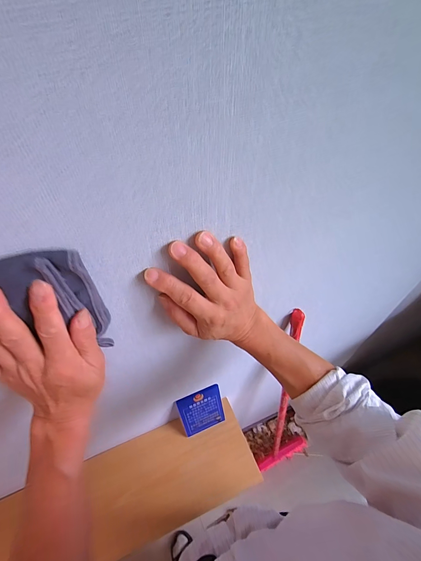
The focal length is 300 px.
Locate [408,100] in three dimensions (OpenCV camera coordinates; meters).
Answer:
(0.450, -0.408, 0.680)

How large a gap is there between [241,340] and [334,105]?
74.5 cm

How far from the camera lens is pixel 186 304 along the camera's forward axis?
30.8 centimetres

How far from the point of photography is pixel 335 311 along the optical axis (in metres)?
1.052

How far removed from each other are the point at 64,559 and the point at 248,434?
1.132 metres

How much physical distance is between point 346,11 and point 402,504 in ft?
2.999

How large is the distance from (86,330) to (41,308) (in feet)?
0.181

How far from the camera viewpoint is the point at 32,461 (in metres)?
0.314

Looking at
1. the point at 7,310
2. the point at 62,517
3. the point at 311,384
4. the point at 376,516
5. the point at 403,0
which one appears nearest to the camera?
the point at 7,310

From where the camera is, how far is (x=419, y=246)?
0.770 meters

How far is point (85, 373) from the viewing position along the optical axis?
0.300 meters

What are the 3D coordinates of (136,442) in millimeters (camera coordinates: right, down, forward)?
(-180, 392, 722)

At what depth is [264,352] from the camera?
392 millimetres

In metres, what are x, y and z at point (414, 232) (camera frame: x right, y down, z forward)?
(0.532, -0.126, 0.781)

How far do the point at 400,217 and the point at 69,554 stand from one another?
940mm

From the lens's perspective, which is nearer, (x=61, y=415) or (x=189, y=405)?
(x=61, y=415)

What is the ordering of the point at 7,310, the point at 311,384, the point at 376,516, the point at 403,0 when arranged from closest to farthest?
the point at 7,310
the point at 376,516
the point at 311,384
the point at 403,0

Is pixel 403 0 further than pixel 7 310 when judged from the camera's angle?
Yes

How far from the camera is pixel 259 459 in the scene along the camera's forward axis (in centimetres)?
125.7

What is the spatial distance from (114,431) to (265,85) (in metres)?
0.952

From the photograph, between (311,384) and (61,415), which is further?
(311,384)

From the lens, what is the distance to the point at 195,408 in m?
0.671

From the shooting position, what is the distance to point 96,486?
66.4cm
